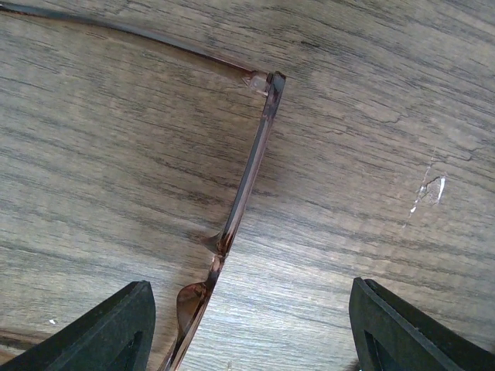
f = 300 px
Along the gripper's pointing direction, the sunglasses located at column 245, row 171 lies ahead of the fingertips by 5cm.
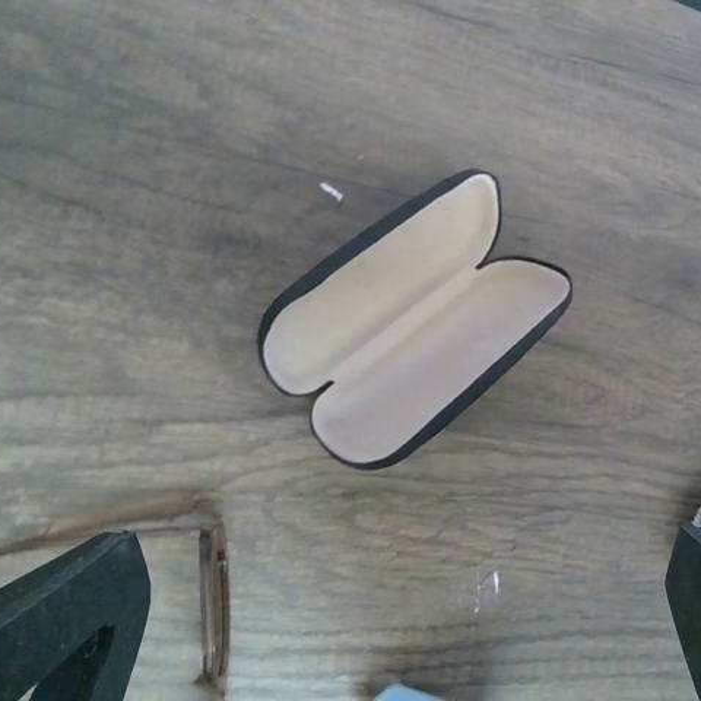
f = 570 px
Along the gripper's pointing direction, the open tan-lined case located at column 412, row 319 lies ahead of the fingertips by 23cm.
